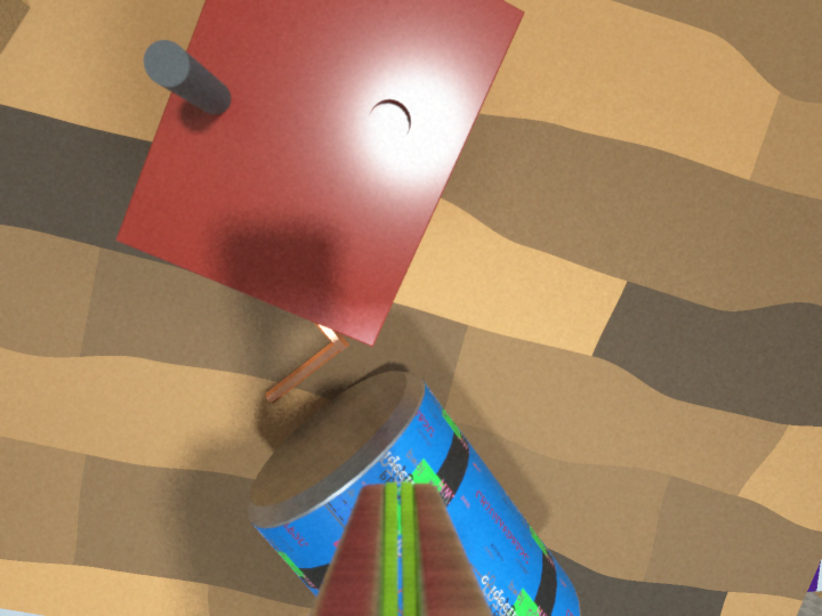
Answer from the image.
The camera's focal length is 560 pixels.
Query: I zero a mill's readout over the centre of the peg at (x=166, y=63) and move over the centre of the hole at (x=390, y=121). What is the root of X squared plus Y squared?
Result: 4.8 cm.
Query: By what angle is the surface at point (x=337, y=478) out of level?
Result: 47°.
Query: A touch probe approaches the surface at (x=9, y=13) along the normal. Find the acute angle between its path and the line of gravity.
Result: 90°.
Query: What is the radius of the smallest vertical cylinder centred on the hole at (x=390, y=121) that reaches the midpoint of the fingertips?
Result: 7.8 cm.
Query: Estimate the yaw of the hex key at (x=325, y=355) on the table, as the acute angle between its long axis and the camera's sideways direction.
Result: 38°.
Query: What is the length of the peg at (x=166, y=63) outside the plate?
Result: 3.9 cm.
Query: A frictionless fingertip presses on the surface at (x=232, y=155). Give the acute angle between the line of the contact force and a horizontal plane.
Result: 90°.
